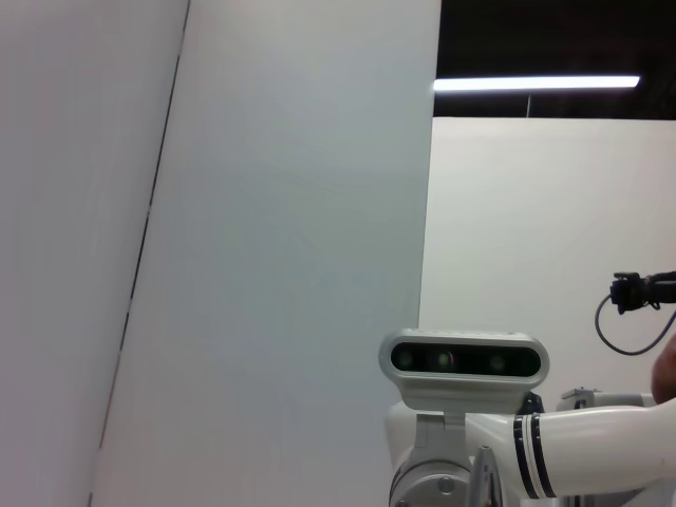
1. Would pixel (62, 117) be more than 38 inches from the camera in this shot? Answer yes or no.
no
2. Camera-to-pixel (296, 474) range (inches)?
31.6
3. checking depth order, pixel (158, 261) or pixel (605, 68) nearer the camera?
pixel (158, 261)
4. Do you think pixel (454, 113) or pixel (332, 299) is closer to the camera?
pixel (332, 299)
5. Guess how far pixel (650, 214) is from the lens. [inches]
133.1
